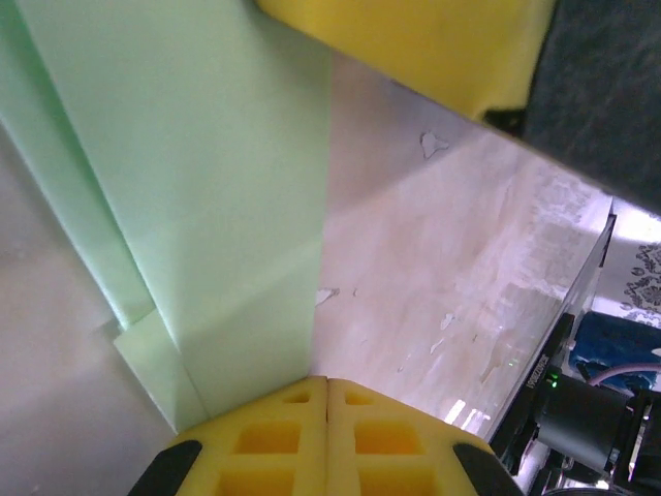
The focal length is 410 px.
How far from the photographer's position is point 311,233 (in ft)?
0.262

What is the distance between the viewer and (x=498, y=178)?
154mm

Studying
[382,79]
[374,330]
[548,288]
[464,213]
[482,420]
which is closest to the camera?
[382,79]

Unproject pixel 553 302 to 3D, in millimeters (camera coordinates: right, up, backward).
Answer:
(190, -42, -334)

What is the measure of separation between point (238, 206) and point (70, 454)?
4.2 cm

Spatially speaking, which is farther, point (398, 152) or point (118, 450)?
point (398, 152)

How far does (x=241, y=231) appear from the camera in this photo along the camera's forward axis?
0.219ft

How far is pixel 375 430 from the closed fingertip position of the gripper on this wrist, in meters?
0.024

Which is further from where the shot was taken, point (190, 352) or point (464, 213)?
point (464, 213)

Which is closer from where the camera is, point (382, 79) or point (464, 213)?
point (382, 79)

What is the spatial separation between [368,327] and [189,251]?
0.061 meters

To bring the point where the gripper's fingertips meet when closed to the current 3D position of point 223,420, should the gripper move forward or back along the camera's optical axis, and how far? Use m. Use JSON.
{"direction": "back", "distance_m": 0.023}

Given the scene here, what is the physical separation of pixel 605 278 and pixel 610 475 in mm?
358

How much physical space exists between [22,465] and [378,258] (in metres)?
0.077

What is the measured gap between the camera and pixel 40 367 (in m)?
0.049

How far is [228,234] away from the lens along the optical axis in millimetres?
65

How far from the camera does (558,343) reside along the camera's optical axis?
0.367 m

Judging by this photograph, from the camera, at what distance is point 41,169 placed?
0.044 metres

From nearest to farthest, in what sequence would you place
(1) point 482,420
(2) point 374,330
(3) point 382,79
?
(3) point 382,79 → (2) point 374,330 → (1) point 482,420

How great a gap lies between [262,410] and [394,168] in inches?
2.38

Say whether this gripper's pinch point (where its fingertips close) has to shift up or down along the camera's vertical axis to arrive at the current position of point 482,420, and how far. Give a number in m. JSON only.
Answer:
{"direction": "down", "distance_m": 0.070}

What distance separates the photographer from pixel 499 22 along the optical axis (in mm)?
36

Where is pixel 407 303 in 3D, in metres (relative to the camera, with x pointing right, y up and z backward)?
(0.025, -0.016, -0.122)

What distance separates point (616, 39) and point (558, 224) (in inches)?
10.35

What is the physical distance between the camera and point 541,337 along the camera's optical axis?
0.340 metres

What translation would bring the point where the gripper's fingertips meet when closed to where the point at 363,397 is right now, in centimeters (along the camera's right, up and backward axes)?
(0.7, 0.5, 1.2)

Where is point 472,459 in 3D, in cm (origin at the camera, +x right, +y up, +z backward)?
(2.2, -3.1, -5.9)
